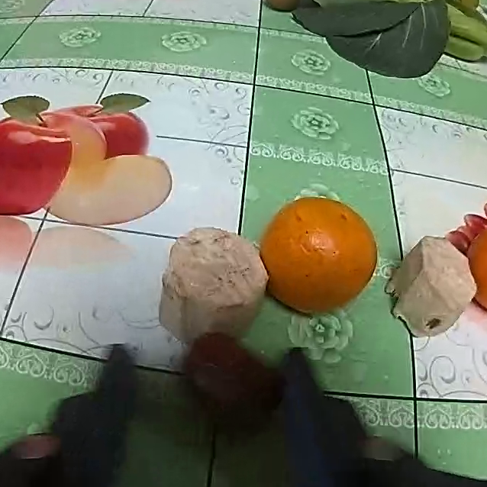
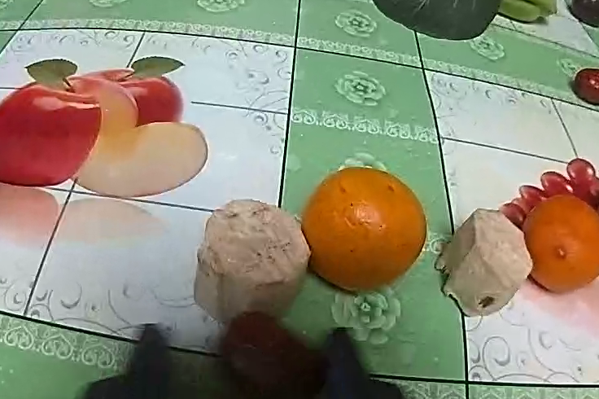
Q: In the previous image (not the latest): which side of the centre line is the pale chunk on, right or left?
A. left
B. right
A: B
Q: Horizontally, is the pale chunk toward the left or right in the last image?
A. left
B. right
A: B
